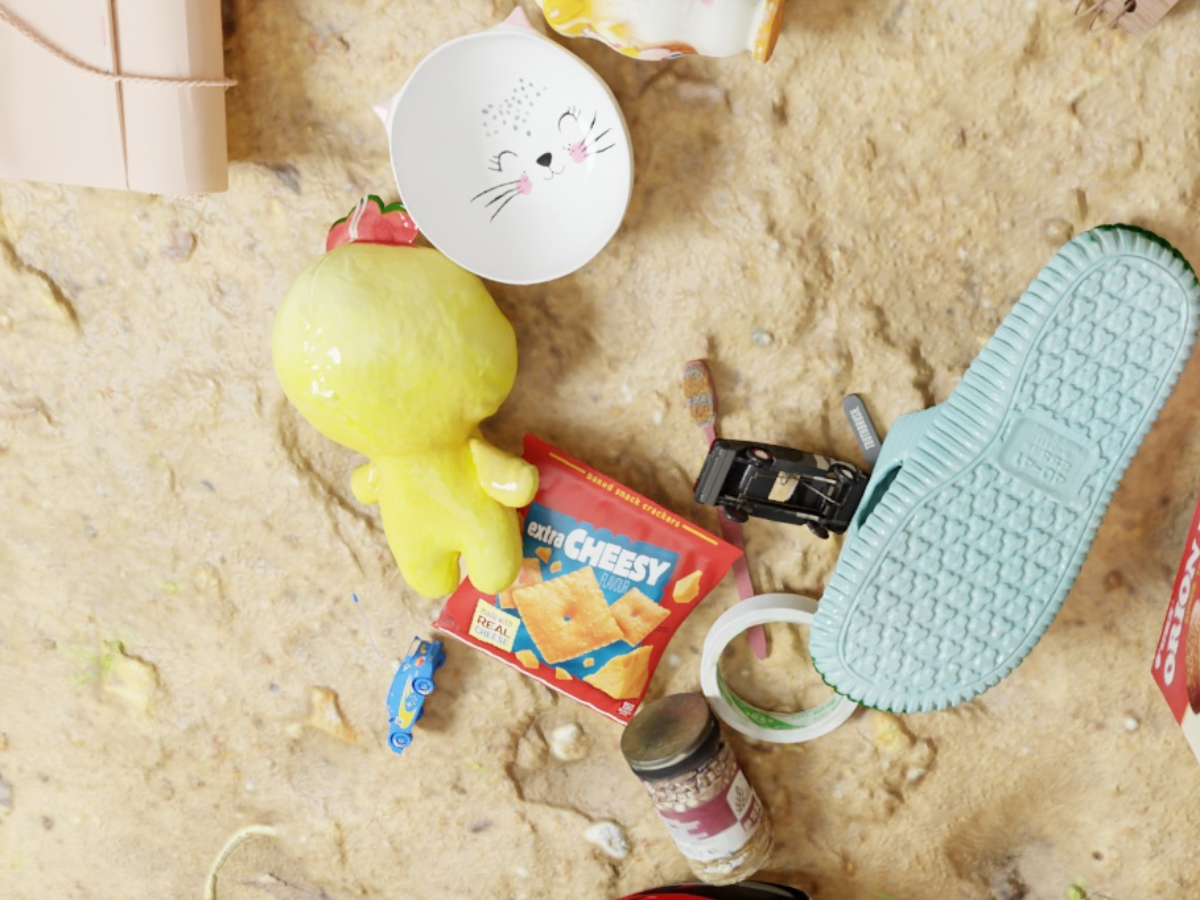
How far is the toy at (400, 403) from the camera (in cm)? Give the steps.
Opposite edges: (313, 263), (517, 576)
Actual size ≈ 19.1 cm
Size in the image = √((517 − 313)² + (576 − 263)²) = 374 px
Focal length ≈ 1210 px
Distance from the camera = focal length × actual size ÷ size in the image = 1210 × 19.1 ÷ 374 = 61.8 cm
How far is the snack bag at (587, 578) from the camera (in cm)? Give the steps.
Opposite edges: (523, 437), (740, 555)
Actual size ≈ 13.8 cm
Size in the image = √((740 − 523)² + (555 − 437)²) = 247 px
Distance from the camera = focal length × actual size ÷ size in the image = 1210 × 13.8 ÷ 247 = 67.6 cm
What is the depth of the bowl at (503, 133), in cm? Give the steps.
Opposite edges: (419, 62), (605, 246)
Actual size ≈ 12.5 cm
Size in the image = √((605 − 419)² + (246 − 62)²) = 262 px
Distance from the camera = focal length × actual size ÷ size in the image = 1210 × 12.5 ÷ 262 = 57.7 cm
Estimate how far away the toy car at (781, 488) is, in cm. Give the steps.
Opposite edges: (699, 472), (859, 504)
Actual size ≈ 8.6 cm
Size in the image = √((859 − 699)² + (504 − 472)²) = 163 px
Distance from the camera = focal length × actual size ÷ size in the image = 1210 × 8.6 ÷ 163 = 63.8 cm
